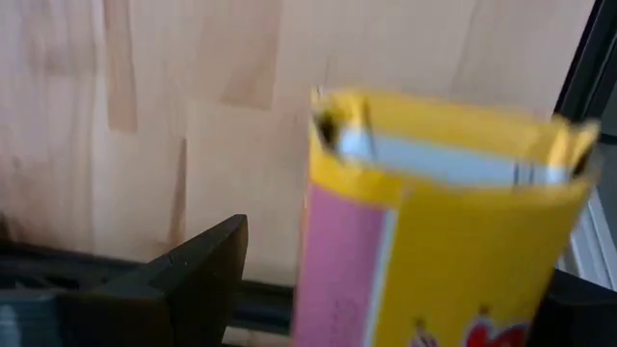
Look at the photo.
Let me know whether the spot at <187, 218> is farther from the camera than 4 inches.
Yep
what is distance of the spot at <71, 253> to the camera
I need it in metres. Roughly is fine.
0.19 metres
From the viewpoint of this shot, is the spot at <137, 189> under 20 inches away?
Yep
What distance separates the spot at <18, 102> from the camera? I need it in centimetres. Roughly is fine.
17 centimetres
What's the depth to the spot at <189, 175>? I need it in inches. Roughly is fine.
7 inches
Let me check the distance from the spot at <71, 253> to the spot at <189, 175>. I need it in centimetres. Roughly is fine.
9 centimetres
